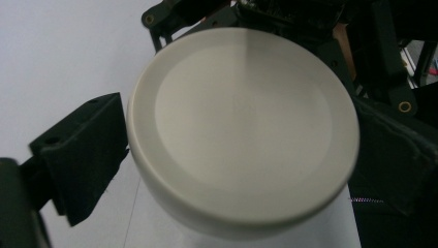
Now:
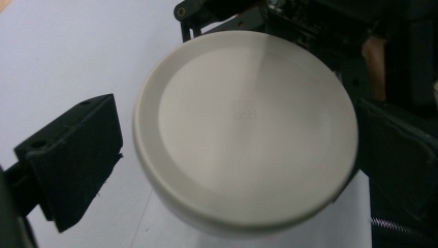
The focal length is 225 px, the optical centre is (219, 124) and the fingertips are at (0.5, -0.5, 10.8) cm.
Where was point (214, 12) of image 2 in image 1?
[183, 17]
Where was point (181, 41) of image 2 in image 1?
[152, 50]
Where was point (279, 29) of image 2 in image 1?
[252, 24]
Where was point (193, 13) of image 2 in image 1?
[162, 20]
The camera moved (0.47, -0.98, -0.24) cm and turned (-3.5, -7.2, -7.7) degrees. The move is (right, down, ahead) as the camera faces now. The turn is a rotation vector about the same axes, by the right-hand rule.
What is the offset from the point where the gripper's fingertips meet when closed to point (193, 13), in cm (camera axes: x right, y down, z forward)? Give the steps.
Match in image 1: (162, 20)
Lens distortion: small, but there's too little parallax to triangulate reliably
Depth ≈ 13.6 cm
Right of the camera = (x - centre x) · depth / focal length = (193 - 219) · 13.6 / 225 = -1.6 cm
Down from the camera = (y - centre y) · depth / focal length = (13 - 124) · 13.6 / 225 = -6.7 cm
Offset = (right, down, depth) - fingertips = (-1.6, -6.7, 13.6) - (0.5, -0.5, 10.8) = (-2.1, -6.2, 2.8) cm
Between the fingers? no
